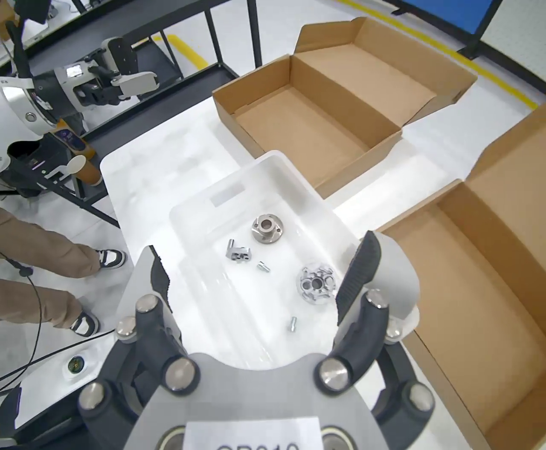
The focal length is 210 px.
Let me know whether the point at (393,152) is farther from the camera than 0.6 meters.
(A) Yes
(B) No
(B) No
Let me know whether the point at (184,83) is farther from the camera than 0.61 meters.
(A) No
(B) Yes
(B) Yes
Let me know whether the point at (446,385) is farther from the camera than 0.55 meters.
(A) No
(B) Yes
(A) No
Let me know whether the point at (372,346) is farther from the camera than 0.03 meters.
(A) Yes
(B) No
(A) Yes
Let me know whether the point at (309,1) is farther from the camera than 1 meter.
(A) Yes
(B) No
(A) Yes
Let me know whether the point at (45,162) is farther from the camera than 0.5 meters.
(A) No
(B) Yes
(B) Yes
